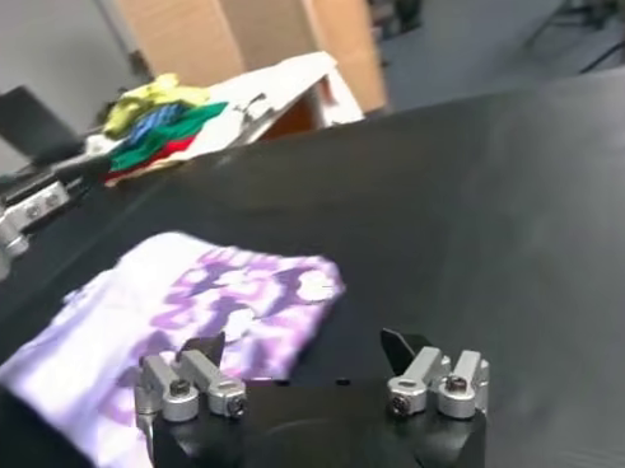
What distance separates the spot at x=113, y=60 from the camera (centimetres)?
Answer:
384 cm
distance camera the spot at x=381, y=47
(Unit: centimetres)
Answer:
438 cm
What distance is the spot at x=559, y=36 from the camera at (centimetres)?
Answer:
282 cm
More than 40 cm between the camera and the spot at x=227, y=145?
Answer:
yep
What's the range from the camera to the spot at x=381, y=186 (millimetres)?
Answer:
427 mm
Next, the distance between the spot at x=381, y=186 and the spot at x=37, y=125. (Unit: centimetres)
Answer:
131 cm
